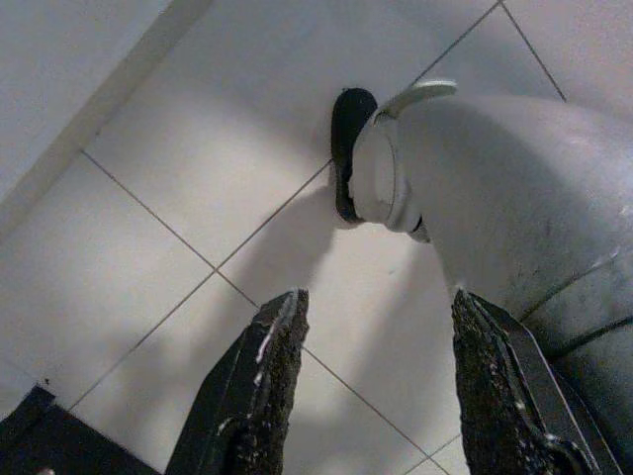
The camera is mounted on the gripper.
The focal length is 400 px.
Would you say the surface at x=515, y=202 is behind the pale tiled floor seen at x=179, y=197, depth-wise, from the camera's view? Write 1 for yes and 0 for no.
0

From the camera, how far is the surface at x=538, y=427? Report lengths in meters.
I'd estimate 0.065 meters.

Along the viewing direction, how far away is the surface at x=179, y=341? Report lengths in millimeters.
Depth: 677 millimeters.

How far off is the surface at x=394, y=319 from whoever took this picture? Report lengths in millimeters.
695 millimeters, roughly.

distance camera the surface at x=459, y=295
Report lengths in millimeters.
Its depth is about 97 millimeters.

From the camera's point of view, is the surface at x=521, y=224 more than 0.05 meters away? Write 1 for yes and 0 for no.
1

